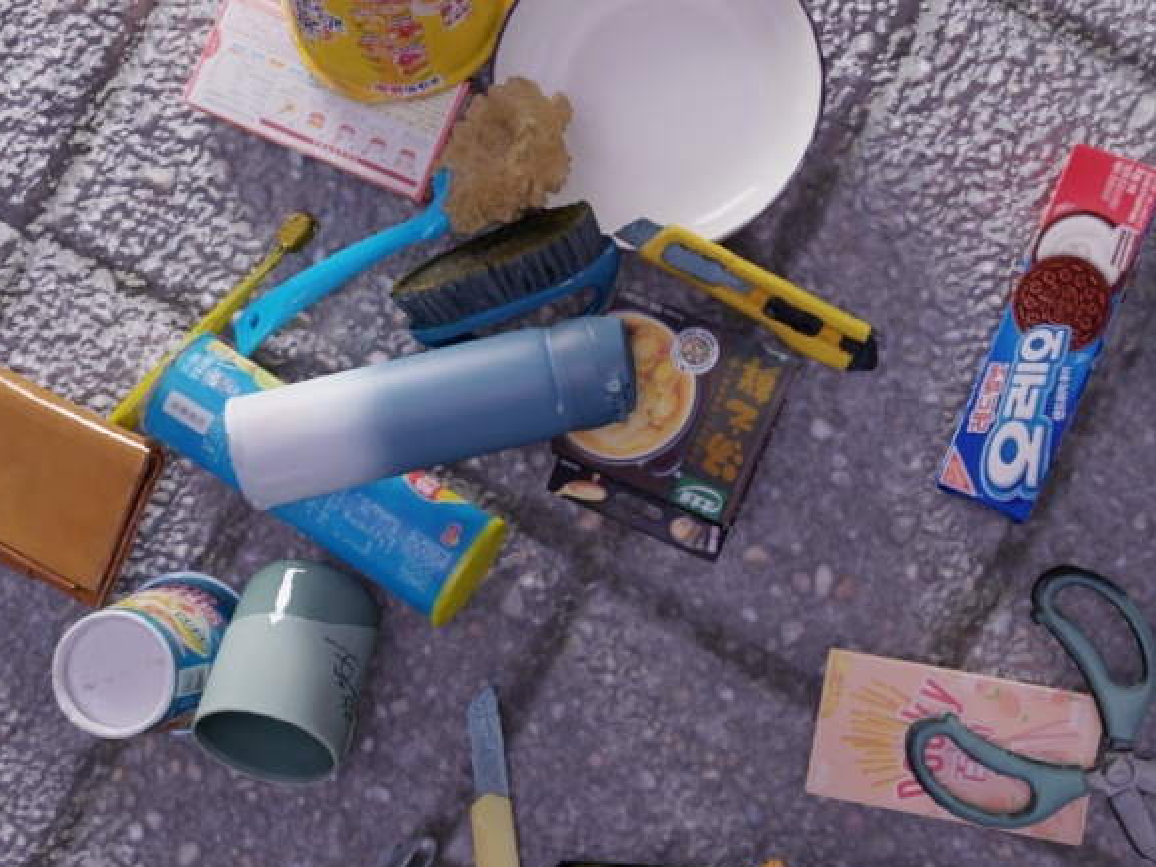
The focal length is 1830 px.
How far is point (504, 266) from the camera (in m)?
1.008
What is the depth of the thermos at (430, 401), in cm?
99.0
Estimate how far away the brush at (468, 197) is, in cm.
103.6
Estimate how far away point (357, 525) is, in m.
1.016
